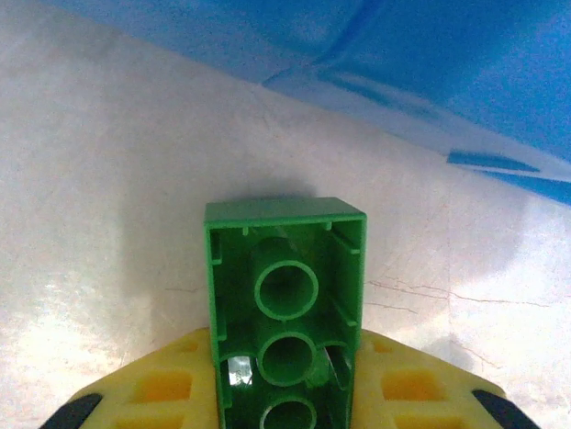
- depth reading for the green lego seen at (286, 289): 3.1 in
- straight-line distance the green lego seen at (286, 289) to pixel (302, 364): 0.6 in
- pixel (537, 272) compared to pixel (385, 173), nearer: Pixel (385, 173)
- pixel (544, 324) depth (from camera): 5.0 in
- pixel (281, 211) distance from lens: 2.8 in
